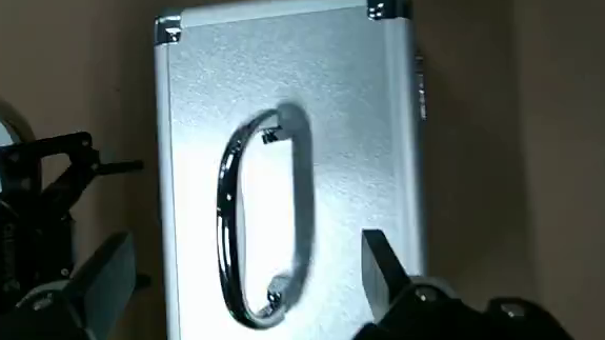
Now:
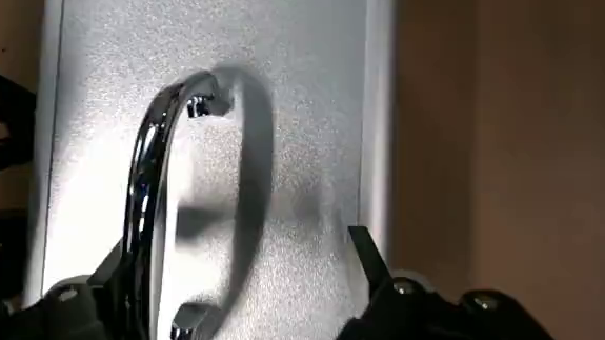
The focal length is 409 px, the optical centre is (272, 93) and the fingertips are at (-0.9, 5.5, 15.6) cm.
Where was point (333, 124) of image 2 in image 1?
[369, 140]
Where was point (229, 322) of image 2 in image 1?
[308, 289]
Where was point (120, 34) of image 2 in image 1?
[209, 86]
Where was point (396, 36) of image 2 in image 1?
[412, 67]
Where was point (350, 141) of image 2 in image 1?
[384, 151]
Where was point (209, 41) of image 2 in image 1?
[273, 85]
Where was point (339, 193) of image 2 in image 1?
[379, 190]
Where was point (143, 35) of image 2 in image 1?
[225, 85]
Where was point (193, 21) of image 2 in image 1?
[259, 72]
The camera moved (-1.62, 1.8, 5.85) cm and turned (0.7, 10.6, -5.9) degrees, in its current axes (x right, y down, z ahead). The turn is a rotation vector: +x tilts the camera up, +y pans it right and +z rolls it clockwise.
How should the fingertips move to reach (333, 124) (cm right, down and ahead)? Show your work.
Same point in image 1: (369, 140)
Lens distortion: small
With the camera's turn undone = (369, 140) rotated by (-0.7, -10.6, 5.9) degrees = (286, 150)
Parallax in x = 286 - 333 = -47 px
Pixels from centre = 286 - 272 = 14 px
Depth = (focal length * move right - pixels from centre * move ahead) / parallax = (409 * (-1.62) - 14 * 5.85) / (-47) = (-662.58 - 81.9) / (-47) = -744.48 / (-47) = 15.8 cm
Right of the camera = (x - centre x) * depth / focal length = (333 - 272) * 15.8 / 409 = 2.4 cm
Down from the camera = (y - centre y) * depth / focal length = (124 - 93) * 15.8 / 409 = 1.2 cm
From the fingertips = (right, down, depth) - fingertips = (2.4, 1.2, 15.8) - (-0.9, 5.5, 15.6) = (3.3, -4.3, 0.2) cm
Between the fingers? no
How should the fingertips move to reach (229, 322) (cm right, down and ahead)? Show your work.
Same point in image 1: (308, 289)
Lens distortion: small
With the camera's turn undone = (308, 289) rotated by (-0.7, -10.6, 5.9) degrees = (211, 295)
Parallax in y = 295 - 322 = -27 px
Pixels from centre = 295 - 93 = 202 px
Depth = (focal length * move down - pixels from centre * move ahead) / parallax = (409 * 1.8 - 202 * 5.85) / (-27) = (736.2 - 1181.7) / (-27) = -445.5 / (-27) = 16.5 cm
Right of the camera = (x - centre x) * depth / focal length = (229 - 272) * 16.5 / 409 = -1.7 cm
Down from the camera = (y - centre y) * depth / focal length = (322 - 93) * 16.5 / 409 = 9.2 cm
From the fingertips = (right, down, depth) - fingertips = (-1.7, 9.2, 16.5) - (-0.9, 5.5, 15.6) = (-0.8, 3.7, 0.9) cm
Between the fingers? no
